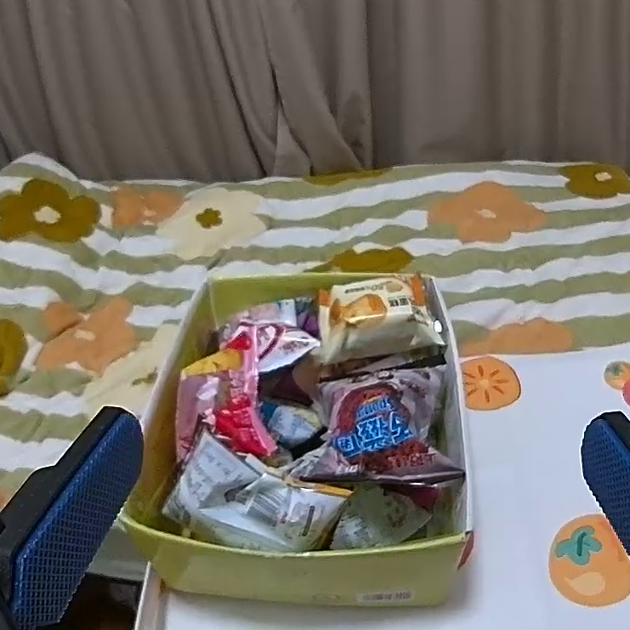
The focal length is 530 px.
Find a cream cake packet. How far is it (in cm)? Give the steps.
Position in the image: (378, 315)
Edge pixels: (319, 326), (428, 309)
Size in pixels = sqrt((428 - 319)^2 + (326 - 309)^2) = 110 px
Physical size: about 11.4 cm
Distance = focal length * physical size / size in pixels = 530 * 11.4 / 110 = 54.9 cm
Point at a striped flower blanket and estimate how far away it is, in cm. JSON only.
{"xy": [279, 238], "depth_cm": 136.1}
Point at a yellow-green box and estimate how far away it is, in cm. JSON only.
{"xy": [304, 565], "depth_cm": 33.8}
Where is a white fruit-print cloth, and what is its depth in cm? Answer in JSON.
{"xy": [535, 561], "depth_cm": 42.4}
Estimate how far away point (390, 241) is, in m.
1.321
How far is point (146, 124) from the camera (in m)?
1.677
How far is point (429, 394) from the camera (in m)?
0.459
